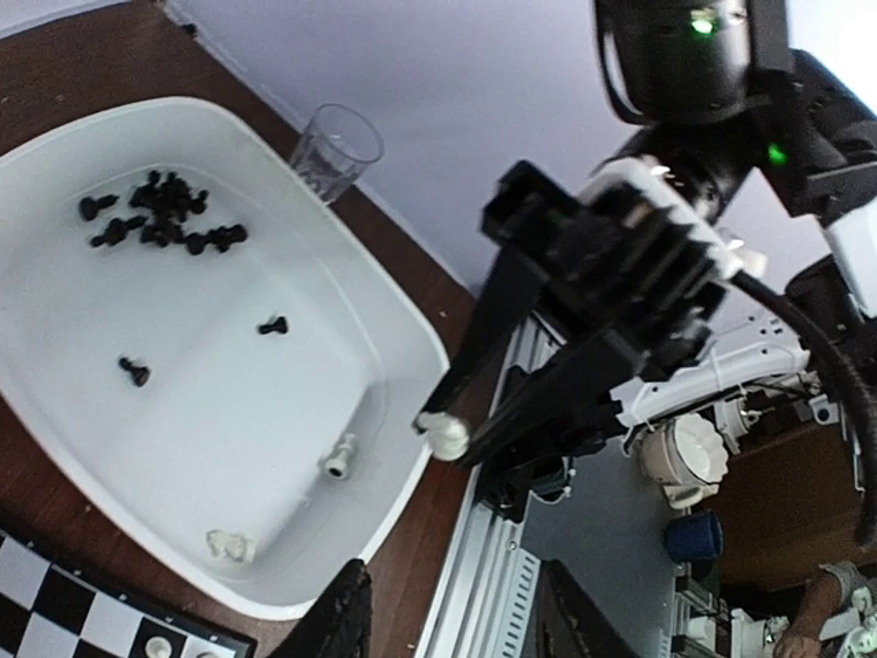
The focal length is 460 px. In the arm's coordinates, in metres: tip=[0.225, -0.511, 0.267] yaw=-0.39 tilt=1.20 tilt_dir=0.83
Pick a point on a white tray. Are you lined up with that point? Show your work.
White tray: at (217, 446)
Spot straight below the gripper: (237, 596)
Offset right in the picture ≈ -0.015 m
Offset up in the picture ≈ 0.106 m
Picture right, in the arm's axes = (cos(yaw), sin(yaw)) = (cos(-0.39), sin(-0.39)) = (0.925, -0.380)
Picture up, in the arm's axes = (-sin(yaw), cos(yaw)) = (0.380, 0.925)
Move = offset right × picture right + offset up × picture up = -0.015 × (0.925, -0.380) + 0.106 × (0.380, 0.925) = (0.026, 0.104) m
Goal = tip + move = (0.225, -0.511) + (0.026, 0.104) = (0.251, -0.407) m
Distance to move = √(0.026² + 0.104²) = 0.107 m
Lined up (within 0.02 m)? 0.107 ≥ 0.02, so no
